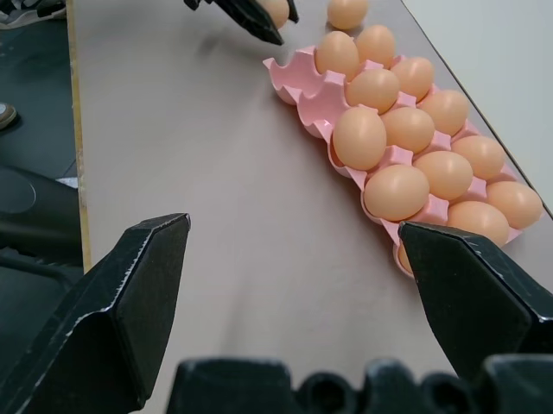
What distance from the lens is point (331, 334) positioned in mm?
217

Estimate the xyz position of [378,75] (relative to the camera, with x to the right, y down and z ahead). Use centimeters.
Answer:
(8.8, -10.7, 28.1)

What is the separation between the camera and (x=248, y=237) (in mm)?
241

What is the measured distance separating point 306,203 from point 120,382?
0.211 meters

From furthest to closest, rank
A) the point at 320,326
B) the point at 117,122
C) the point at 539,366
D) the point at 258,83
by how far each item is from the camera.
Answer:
the point at 258,83 > the point at 117,122 > the point at 320,326 > the point at 539,366

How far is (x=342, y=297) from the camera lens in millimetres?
231

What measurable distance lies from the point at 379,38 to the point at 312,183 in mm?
158

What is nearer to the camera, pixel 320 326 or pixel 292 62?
pixel 320 326

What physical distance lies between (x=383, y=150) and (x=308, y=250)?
0.090 meters

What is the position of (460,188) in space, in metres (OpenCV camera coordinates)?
(0.137, -0.012, 0.248)

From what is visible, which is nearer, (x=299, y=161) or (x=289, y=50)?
(x=299, y=161)

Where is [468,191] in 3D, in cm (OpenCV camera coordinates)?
(14.8, -1.1, 25.7)

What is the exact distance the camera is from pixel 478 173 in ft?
0.871

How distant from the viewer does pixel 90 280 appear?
6.1cm

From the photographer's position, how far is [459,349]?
0.075 m

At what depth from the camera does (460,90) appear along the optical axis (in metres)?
0.362

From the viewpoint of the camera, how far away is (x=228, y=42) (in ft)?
1.111

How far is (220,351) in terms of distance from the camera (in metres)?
0.201

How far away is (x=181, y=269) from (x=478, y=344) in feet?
0.240

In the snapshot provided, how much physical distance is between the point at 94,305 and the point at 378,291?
21.4 centimetres

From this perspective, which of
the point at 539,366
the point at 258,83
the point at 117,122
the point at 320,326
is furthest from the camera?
the point at 258,83

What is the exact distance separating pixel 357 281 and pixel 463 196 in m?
0.106
